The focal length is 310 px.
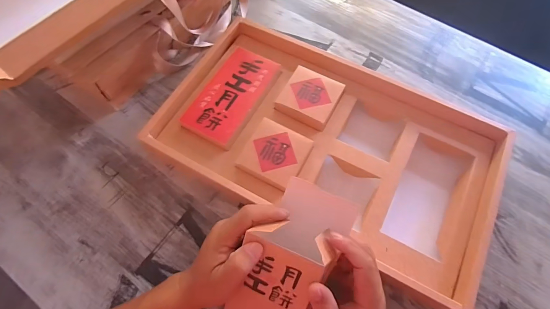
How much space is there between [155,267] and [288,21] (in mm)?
509

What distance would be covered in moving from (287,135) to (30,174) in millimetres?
408

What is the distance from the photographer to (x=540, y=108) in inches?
21.03

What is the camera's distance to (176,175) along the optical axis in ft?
1.60

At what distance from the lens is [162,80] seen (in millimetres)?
549

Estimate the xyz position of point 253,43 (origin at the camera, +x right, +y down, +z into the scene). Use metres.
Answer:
(-0.038, -0.197, 0.540)

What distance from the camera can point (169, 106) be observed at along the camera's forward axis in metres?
0.47

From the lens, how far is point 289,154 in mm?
437

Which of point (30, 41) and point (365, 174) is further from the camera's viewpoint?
point (365, 174)

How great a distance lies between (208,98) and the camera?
18.77 inches

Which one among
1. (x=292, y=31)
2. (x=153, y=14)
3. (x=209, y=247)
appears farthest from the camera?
(x=292, y=31)

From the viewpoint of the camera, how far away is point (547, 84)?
557mm

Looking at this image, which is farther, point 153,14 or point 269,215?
point 153,14

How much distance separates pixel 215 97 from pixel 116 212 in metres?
0.23

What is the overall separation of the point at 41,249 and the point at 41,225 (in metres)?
0.04

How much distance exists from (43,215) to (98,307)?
0.545 ft

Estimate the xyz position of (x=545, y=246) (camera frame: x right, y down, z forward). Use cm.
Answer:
(38.6, 13.1, 43.5)

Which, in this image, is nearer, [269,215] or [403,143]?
[269,215]

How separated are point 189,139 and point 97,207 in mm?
170

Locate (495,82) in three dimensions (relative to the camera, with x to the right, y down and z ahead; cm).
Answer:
(40.5, -13.3, 56.2)

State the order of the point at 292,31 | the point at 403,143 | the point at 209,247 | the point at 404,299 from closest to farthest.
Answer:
the point at 209,247, the point at 404,299, the point at 403,143, the point at 292,31

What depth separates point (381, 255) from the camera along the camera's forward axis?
1.289ft

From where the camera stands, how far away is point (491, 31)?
3.816ft
